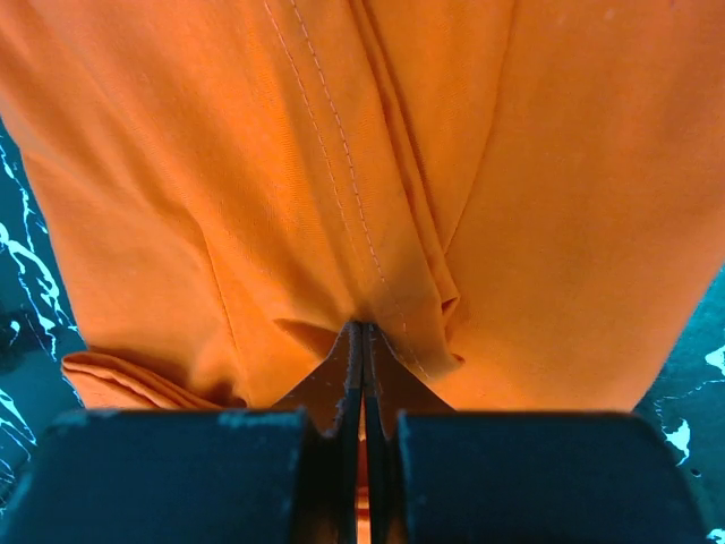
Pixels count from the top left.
Q: The spot at [529, 192] is less than 20 cm from camera, true? True or false?
A: True
Q: The spot at [494, 319] is less than 6 cm from camera, true? True or false?
A: False
Q: The spot at [509, 96] is less than 5 cm from camera, true? True or false?
A: False
Q: The spot at [26, 374] is less than 52 cm from camera, true? True or false?
A: True
